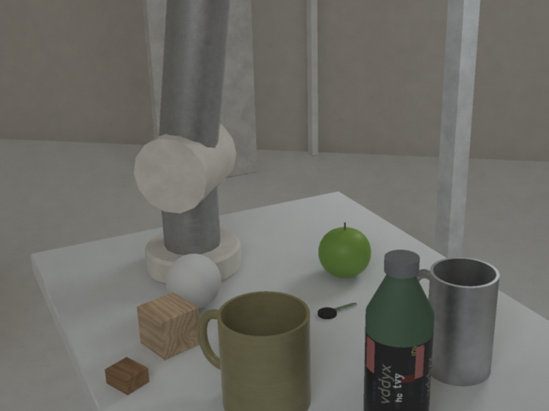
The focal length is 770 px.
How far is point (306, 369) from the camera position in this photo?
0.727m

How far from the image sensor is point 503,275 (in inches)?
104.05

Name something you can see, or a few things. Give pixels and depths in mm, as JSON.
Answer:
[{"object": "ball", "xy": [194, 279], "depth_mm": 898}, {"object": "block", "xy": [127, 376], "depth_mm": 772}, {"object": "cube", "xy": [168, 325], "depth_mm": 821}, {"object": "key", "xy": [333, 312], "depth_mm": 912}]

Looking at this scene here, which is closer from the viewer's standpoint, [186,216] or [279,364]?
[279,364]

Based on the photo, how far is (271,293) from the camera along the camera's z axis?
0.763 m

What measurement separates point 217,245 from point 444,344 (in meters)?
0.361

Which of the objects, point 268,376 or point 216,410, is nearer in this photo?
point 268,376

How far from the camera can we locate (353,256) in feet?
3.169

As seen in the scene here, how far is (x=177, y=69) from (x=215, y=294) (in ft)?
0.888

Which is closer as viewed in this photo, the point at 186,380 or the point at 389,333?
the point at 389,333

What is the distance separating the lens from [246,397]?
0.713 m

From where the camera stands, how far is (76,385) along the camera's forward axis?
2.106 m

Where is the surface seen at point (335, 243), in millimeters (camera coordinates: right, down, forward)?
(77, 48, 971)

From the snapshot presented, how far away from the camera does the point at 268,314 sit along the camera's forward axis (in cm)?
77.3

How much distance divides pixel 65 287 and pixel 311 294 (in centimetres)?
32.0

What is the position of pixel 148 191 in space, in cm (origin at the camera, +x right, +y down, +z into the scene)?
(-15.8, -1.8, 95.8)

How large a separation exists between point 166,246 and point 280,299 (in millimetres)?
296

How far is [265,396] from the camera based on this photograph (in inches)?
27.88
